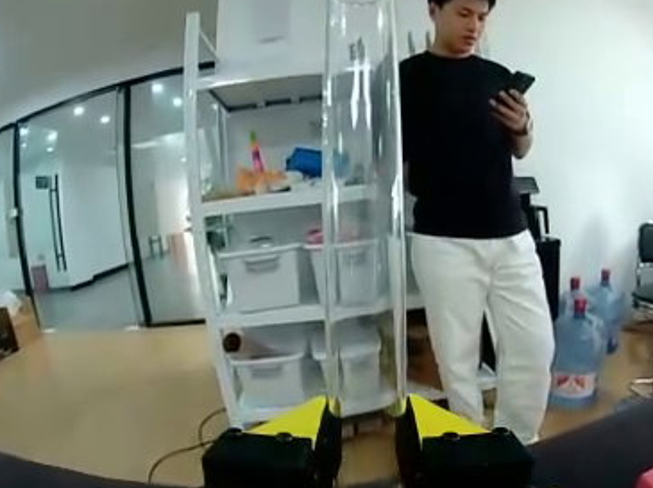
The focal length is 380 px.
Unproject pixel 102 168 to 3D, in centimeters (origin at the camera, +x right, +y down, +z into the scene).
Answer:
(-232.1, -78.3, 335.6)

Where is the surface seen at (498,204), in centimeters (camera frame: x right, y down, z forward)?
(48.4, -11.7, 99.5)

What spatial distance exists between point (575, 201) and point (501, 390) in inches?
50.84

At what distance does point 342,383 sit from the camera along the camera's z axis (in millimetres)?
90

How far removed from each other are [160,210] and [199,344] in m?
1.281

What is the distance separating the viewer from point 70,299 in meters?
3.638

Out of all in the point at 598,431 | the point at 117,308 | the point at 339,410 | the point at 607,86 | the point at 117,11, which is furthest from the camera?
the point at 117,308

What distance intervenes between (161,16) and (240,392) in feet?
10.055

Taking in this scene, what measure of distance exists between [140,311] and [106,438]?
6.293 ft

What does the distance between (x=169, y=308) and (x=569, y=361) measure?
319.2cm

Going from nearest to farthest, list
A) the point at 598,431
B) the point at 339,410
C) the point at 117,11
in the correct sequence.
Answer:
the point at 339,410
the point at 598,431
the point at 117,11

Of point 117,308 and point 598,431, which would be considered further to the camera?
point 117,308

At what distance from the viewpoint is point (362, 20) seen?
0.315 feet

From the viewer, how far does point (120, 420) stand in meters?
1.627

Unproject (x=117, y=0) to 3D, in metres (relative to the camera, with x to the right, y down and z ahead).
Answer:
(-2.047, -2.265, 2.594)

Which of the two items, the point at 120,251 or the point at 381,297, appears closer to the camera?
the point at 381,297

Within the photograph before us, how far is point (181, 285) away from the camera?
3.277 m

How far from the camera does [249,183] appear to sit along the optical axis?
138.6 centimetres

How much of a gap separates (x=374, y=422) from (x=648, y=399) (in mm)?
338

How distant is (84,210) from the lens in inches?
139.12

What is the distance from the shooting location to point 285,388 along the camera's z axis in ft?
4.675

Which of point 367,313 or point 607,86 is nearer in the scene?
point 367,313

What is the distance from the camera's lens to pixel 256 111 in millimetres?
1748
